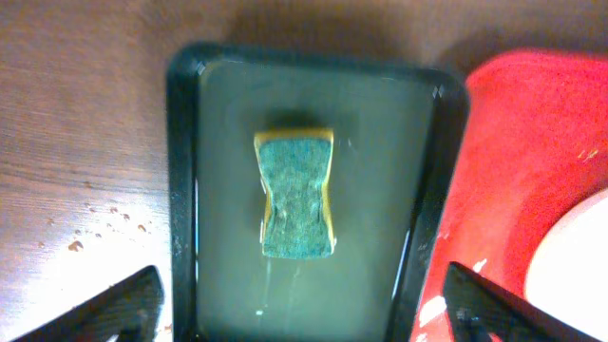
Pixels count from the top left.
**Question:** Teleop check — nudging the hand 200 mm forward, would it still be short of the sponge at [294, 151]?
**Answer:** No

